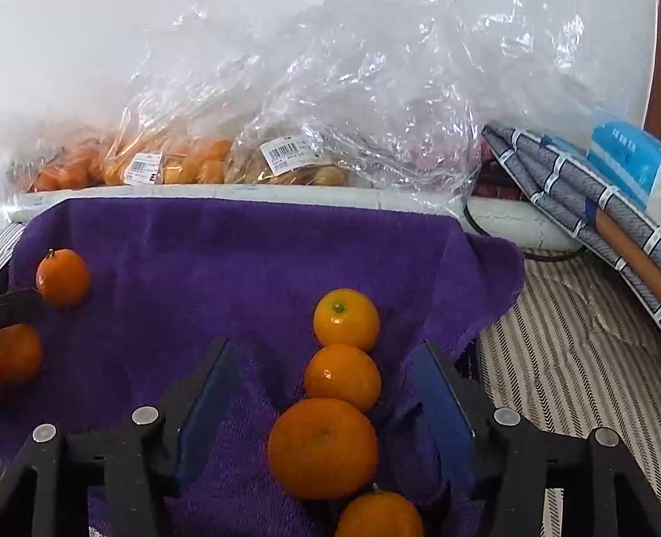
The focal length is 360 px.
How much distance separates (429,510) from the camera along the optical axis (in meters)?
0.110

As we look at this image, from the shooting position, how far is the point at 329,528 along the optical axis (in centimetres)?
11.1

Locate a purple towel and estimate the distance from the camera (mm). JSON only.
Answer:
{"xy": [229, 251], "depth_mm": 239}

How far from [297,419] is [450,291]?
10.0 centimetres

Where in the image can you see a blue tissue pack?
(649, 174)

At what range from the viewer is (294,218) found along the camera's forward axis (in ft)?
0.761

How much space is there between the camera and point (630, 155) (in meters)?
0.222

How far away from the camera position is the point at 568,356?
0.174 meters

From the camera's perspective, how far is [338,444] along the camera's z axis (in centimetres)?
11.3

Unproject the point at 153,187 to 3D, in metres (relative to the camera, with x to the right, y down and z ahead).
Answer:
(-0.150, -0.068, 0.276)

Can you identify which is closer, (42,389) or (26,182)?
(42,389)

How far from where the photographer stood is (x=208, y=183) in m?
0.305

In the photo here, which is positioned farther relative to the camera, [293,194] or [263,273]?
[293,194]

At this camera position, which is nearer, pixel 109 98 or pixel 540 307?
pixel 540 307

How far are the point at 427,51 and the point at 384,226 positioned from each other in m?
0.132

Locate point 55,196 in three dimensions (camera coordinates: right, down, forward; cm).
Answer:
(-27.8, -6.9, 28.5)

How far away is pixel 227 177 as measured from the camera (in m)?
0.303

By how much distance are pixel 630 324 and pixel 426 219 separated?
6.53 inches

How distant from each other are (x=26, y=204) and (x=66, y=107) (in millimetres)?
175
